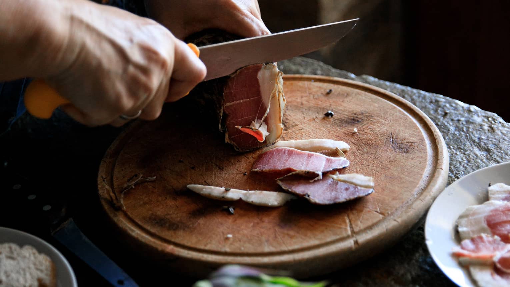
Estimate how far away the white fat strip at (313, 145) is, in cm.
74.4
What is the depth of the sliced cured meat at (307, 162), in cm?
71.4
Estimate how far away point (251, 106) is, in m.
0.758
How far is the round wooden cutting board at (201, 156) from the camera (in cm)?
69.9
